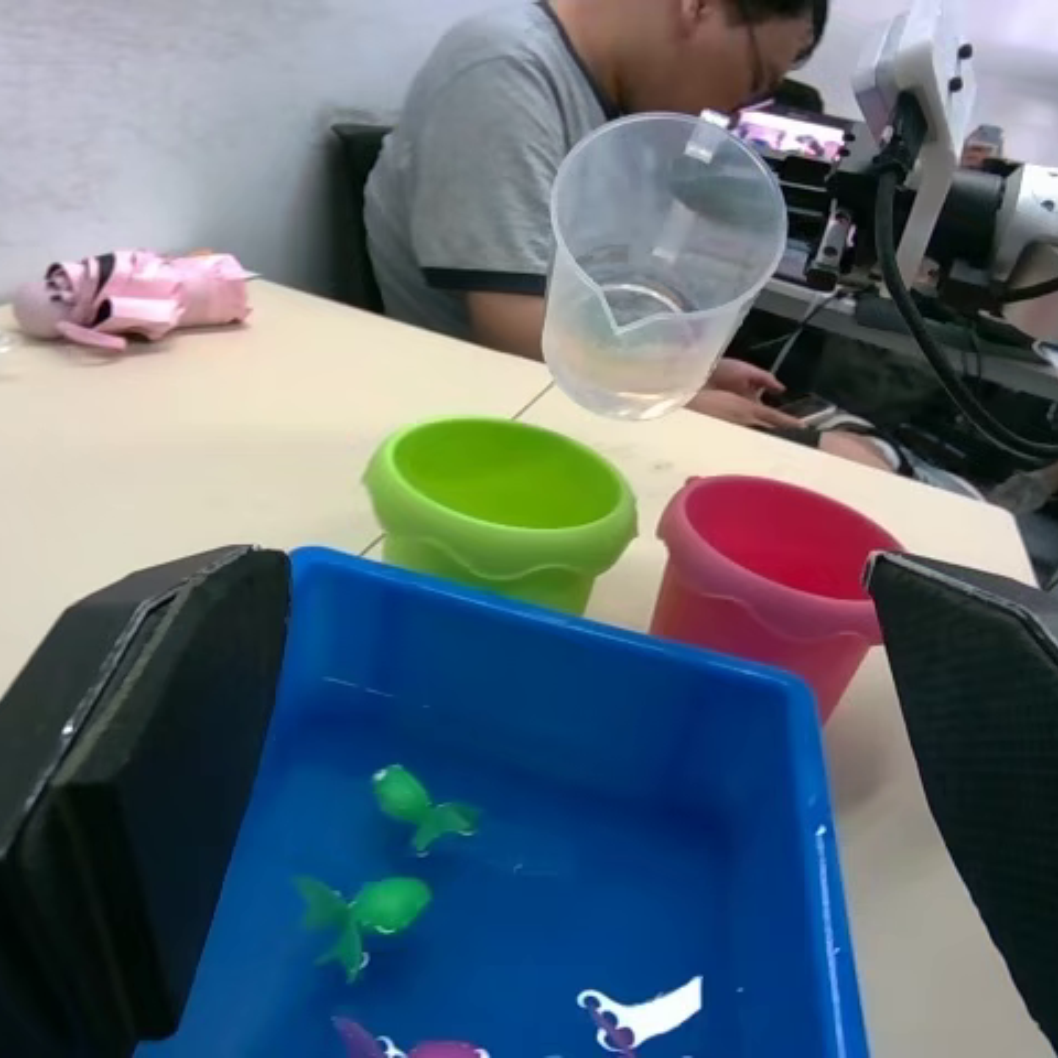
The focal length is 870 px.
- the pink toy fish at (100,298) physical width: 6.1 cm.
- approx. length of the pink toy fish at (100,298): 16.7 cm.
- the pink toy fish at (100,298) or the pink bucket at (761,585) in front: The pink bucket.
